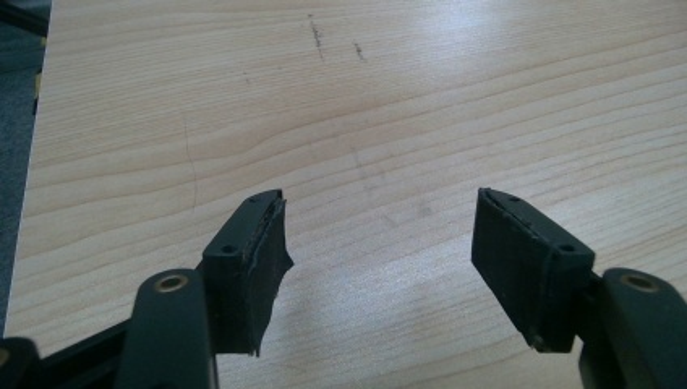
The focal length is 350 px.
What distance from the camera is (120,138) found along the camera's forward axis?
0.557 ft

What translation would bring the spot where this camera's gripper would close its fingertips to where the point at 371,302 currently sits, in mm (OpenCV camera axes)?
(1, 34, 22)

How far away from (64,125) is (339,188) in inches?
5.55

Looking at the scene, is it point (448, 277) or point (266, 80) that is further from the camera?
point (266, 80)

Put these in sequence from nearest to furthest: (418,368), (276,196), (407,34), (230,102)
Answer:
(276,196), (418,368), (230,102), (407,34)

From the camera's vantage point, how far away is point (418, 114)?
18.0cm

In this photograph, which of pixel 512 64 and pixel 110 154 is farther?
pixel 512 64

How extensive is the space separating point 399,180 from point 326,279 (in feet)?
0.183

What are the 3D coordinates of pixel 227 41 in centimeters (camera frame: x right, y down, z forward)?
(-6.7, -8.9, 20.3)

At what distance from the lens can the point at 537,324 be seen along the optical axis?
0.075 m

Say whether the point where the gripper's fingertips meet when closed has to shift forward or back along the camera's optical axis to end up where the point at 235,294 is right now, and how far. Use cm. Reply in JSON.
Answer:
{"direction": "back", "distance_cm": 4.3}

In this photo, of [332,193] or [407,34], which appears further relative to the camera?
[407,34]

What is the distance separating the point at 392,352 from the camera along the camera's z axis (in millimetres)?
127

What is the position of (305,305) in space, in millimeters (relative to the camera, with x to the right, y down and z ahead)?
(-15, 43, 135)

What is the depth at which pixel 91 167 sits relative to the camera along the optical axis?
0.532 ft

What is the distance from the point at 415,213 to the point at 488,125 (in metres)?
0.064

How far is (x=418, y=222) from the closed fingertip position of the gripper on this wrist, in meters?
0.045

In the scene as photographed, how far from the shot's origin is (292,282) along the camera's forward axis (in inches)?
5.48

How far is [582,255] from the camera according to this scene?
0.068 meters

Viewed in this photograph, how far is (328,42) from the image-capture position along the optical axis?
7.98 inches

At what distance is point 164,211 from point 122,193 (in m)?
0.022

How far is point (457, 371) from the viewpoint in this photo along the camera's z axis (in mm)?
124

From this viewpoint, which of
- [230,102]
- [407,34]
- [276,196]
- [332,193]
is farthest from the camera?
[407,34]

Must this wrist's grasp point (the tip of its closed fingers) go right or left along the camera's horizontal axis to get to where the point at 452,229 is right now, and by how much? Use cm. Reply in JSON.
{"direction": "right", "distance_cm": 3.7}

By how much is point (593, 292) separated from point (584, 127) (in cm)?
14.2

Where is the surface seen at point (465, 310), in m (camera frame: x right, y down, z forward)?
(0.047, 0.044, 0.135)

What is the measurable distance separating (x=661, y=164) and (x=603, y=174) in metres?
0.031
